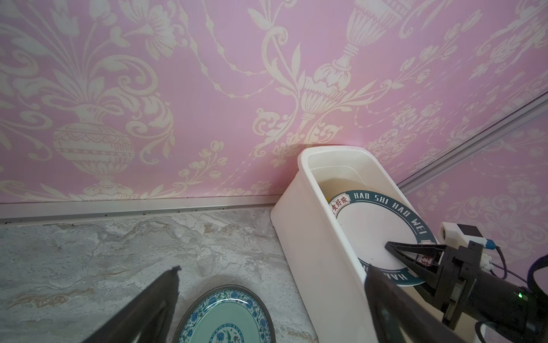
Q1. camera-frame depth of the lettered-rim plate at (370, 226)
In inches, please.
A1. Around 14.1in.

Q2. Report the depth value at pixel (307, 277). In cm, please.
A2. 34.7cm, roughly.

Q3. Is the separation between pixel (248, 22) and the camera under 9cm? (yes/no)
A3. No

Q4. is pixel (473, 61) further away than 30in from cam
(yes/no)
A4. No

